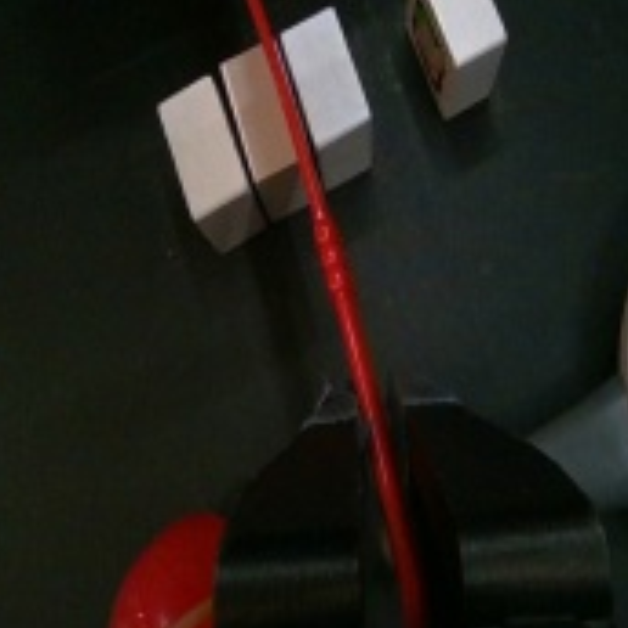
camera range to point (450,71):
21.0 cm.
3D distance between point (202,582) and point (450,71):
15.7 cm.
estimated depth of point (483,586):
7.0 cm.
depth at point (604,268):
22.0 cm.
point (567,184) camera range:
22.8 cm.
